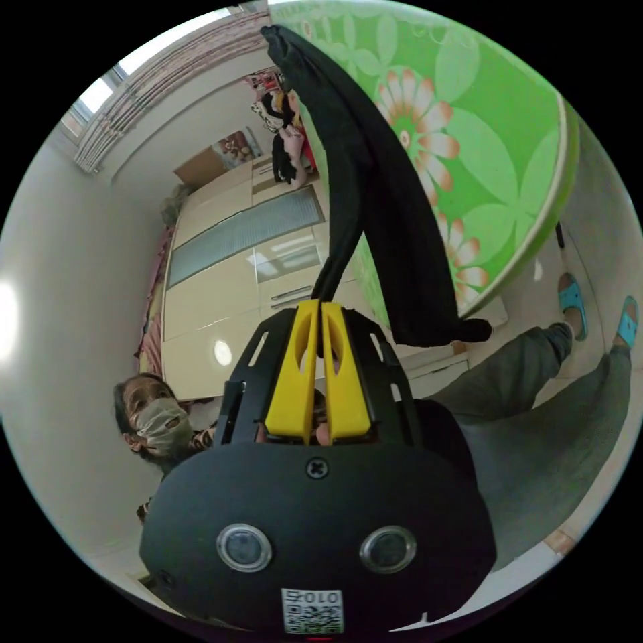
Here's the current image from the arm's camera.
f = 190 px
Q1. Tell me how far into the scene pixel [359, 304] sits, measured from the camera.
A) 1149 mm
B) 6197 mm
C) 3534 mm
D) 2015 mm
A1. A

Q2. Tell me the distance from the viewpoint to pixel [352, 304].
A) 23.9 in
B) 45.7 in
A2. B

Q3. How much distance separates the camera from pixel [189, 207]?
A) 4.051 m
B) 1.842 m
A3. B

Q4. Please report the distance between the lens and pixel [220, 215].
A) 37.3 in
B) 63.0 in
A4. B

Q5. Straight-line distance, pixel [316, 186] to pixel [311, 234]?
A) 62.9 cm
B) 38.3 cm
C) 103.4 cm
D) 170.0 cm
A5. A

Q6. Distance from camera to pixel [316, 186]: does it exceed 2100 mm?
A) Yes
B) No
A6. B

